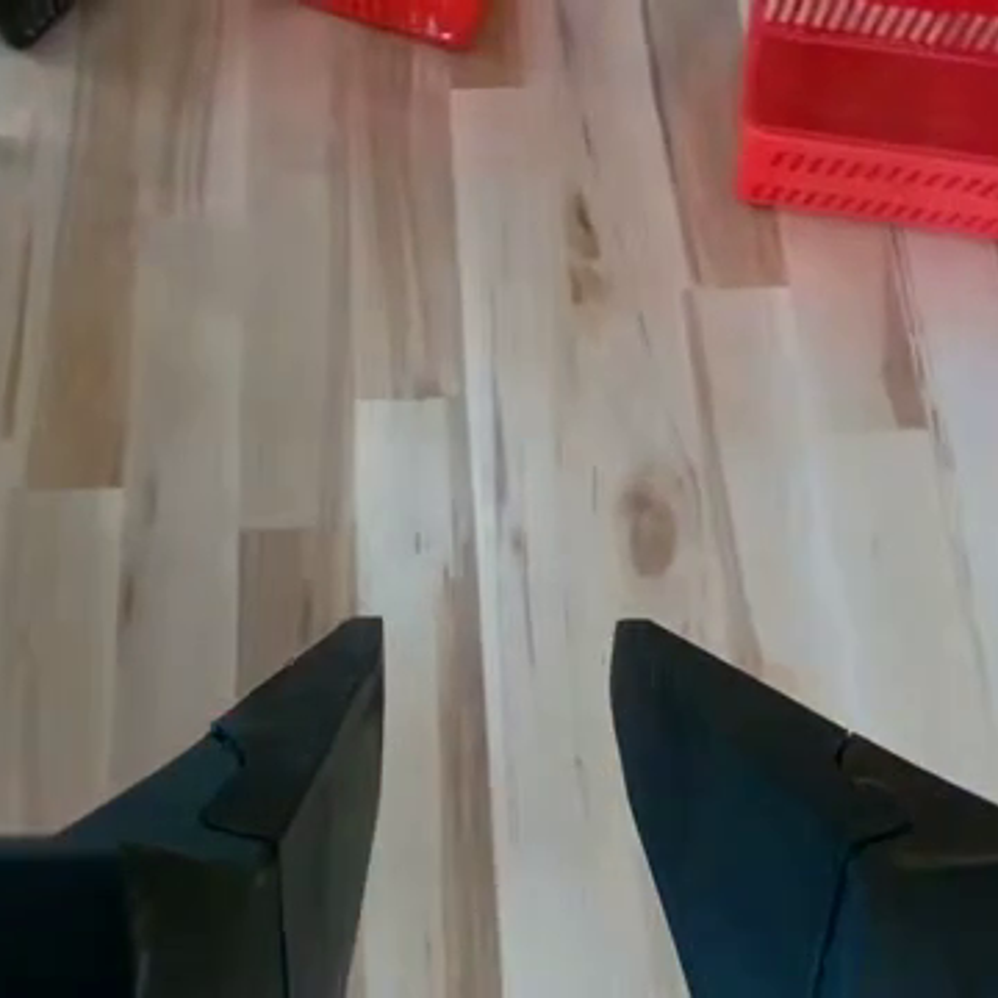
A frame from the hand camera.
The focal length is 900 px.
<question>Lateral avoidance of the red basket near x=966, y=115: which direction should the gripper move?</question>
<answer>Left.</answer>
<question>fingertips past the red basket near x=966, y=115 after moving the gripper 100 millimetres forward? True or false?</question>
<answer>False.</answer>
